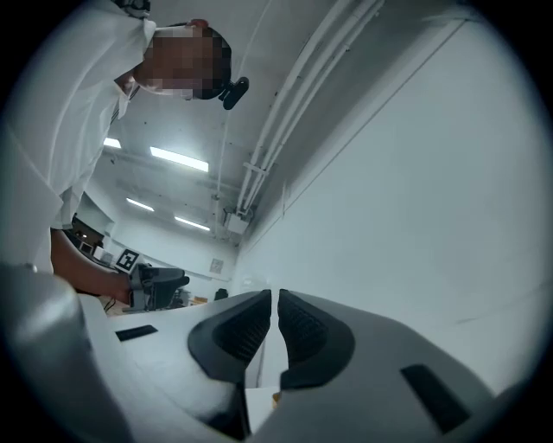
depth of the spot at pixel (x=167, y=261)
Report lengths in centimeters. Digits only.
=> 385.3
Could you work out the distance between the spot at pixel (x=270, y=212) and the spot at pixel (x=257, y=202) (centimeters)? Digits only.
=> 121.8
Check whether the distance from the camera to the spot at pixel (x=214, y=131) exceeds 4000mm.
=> No.
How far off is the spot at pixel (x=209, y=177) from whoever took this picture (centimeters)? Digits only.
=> 296.3
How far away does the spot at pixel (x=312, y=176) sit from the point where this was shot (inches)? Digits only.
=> 49.6
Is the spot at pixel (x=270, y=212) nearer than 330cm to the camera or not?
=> Yes.
